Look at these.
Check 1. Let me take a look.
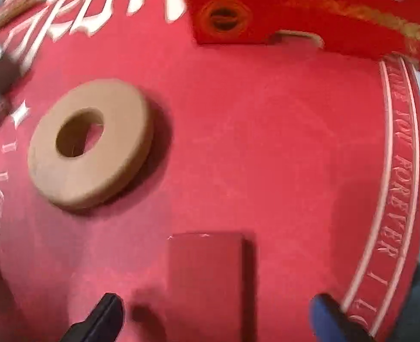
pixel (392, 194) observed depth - 12 centimeters
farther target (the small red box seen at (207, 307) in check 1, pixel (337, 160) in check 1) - pixel (337, 160) in check 1
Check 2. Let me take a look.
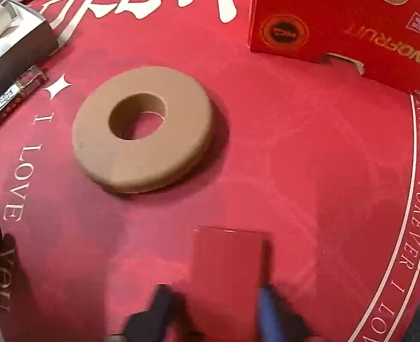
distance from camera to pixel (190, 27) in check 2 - 20 centimeters
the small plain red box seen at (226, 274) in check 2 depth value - 11 centimeters
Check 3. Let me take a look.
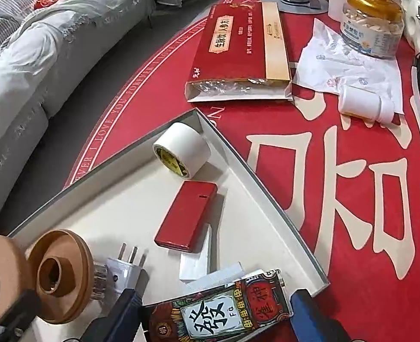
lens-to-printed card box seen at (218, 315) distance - 10 centimeters
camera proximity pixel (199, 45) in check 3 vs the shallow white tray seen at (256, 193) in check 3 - the shallow white tray seen at (256, 193) in check 3
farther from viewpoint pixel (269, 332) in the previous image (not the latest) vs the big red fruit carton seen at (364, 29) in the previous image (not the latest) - the big red fruit carton seen at (364, 29) in the previous image (not the latest)
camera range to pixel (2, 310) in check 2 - 11 centimeters
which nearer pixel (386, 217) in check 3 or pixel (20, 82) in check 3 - pixel (386, 217) in check 3
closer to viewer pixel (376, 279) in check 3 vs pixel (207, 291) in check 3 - pixel (207, 291) in check 3
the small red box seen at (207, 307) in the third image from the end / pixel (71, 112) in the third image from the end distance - 14 centimeters
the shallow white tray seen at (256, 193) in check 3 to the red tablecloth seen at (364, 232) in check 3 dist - 10 centimeters
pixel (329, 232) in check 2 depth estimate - 13 centimeters
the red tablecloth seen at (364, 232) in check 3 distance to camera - 20 centimeters
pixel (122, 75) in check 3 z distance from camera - 117 centimeters
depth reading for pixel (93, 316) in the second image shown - 11 centimeters
